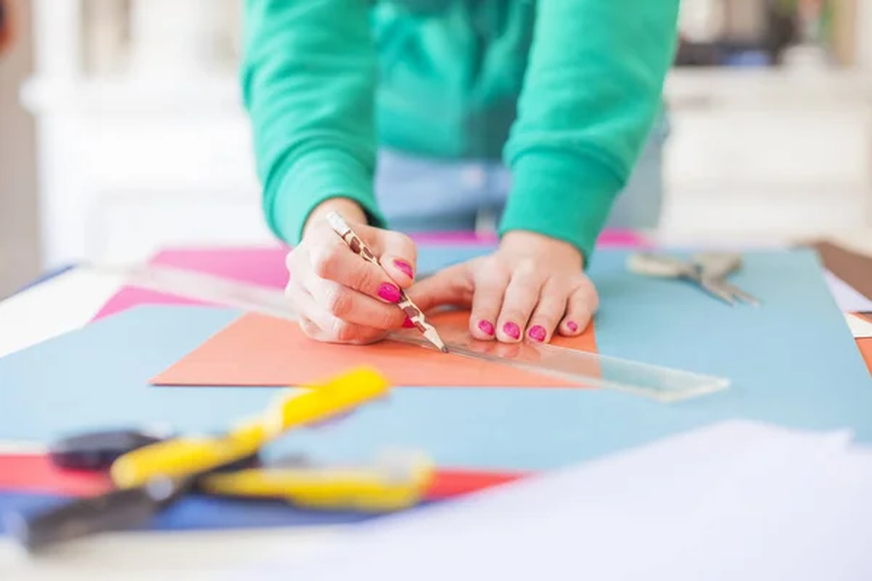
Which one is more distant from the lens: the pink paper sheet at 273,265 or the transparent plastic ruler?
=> the pink paper sheet
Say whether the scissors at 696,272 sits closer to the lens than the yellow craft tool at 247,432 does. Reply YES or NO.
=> NO
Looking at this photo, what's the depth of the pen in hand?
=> about 1.03m
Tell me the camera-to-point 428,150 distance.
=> about 1.48m
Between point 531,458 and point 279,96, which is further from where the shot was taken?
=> point 279,96
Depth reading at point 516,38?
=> about 1.40m
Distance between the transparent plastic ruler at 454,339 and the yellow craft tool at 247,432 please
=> about 0.30m
